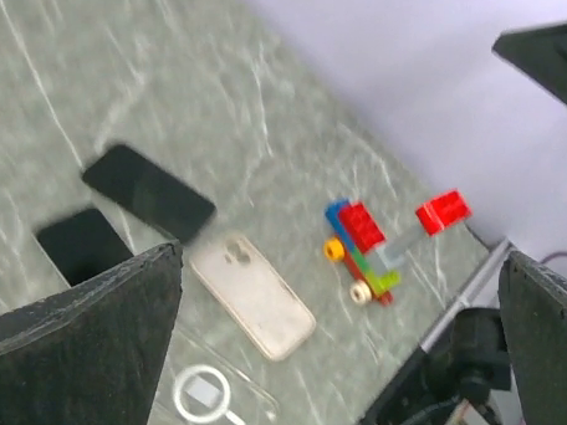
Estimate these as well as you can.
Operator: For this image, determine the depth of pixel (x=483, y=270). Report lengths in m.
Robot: 0.779
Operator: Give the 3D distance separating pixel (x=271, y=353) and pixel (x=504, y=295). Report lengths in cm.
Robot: 49.3
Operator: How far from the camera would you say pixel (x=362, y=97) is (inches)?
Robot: 34.8
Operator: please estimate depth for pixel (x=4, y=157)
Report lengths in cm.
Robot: 62.8
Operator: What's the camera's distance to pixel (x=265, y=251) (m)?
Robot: 0.674
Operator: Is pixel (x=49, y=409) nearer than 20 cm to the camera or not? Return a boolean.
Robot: true
